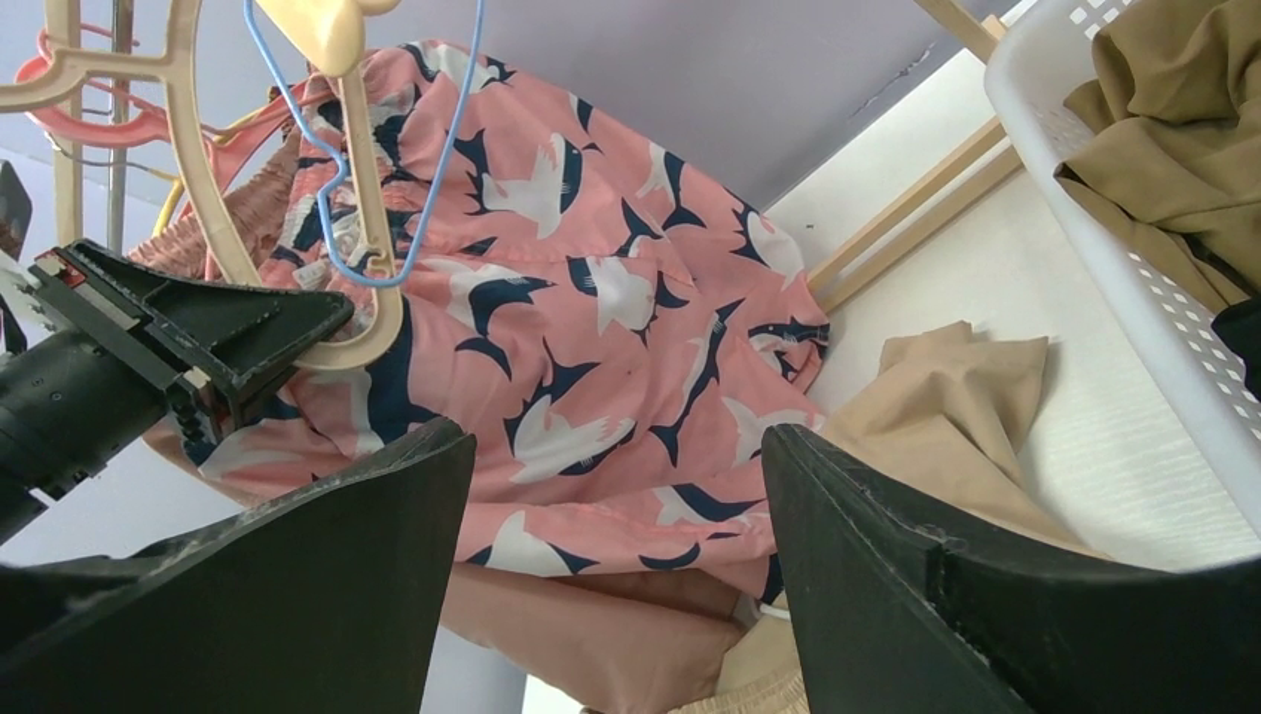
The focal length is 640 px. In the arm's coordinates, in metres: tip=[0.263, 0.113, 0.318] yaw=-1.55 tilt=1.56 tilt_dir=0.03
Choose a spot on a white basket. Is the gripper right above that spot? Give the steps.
White basket: pixel (1040, 67)
Spot straight below the gripper: (1221, 642)
Error right in the picture ≈ 0.088 m (measured in the arm's xy plane; from this camera angle, the point appears left of the landing spot)
Error up in the picture ≈ 0.284 m
Picture right, in the arm's axes = (cos(yaw), sin(yaw)) = (cos(-1.55), sin(-1.55)) = (0.021, -1.000)
Picture up, in the arm's axes = (-sin(yaw), cos(yaw)) = (1.000, 0.021)
Move = error right × picture right + error up × picture up = 0.088 × (0.021, -1.000) + 0.284 × (1.000, 0.021) = (0.286, -0.082) m
Goal = tip + move = (0.263, 0.113) + (0.286, -0.082) = (0.549, 0.031) m
Length of the move = √(0.286² + (-0.082)²) = 0.298 m
Lined up (within 0.02 m)? 0.298 ≥ 0.02, so no
